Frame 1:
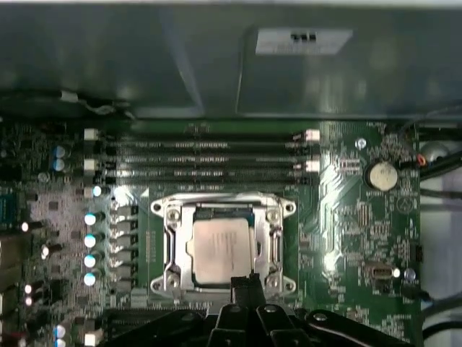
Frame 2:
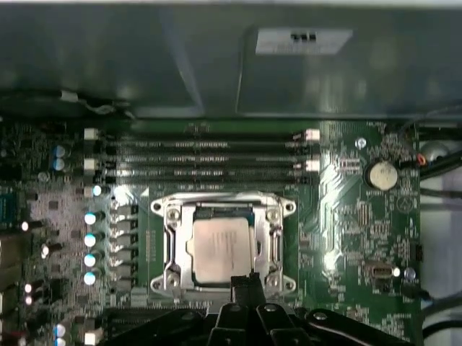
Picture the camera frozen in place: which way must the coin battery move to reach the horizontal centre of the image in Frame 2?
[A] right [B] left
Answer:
[B] left
